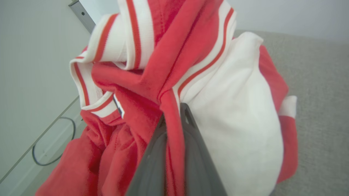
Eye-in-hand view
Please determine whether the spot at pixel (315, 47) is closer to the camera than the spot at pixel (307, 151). No
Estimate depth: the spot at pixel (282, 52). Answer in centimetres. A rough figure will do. 16
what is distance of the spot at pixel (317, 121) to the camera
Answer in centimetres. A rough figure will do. 11
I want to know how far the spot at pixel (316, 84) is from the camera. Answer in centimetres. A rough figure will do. 13
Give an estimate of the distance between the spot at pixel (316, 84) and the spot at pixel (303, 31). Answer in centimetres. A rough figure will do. 26
